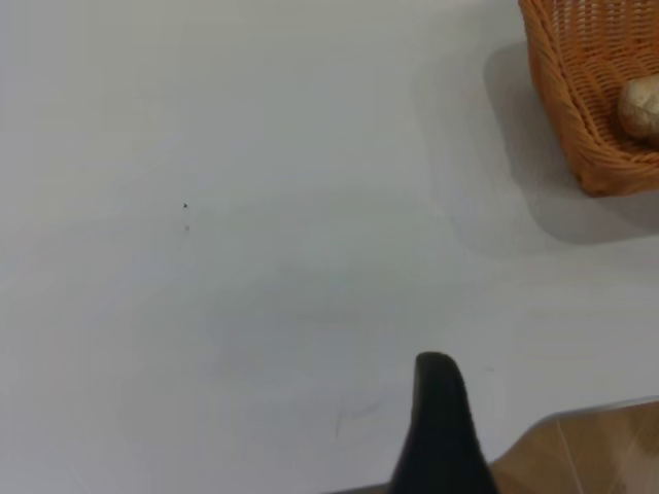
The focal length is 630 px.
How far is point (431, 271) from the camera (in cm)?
46.4
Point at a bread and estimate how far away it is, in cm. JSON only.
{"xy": [640, 106], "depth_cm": 46.3}
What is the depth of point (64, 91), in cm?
55.7
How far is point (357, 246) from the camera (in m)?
0.48
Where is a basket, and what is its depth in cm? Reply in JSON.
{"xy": [591, 153], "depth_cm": 40.4}
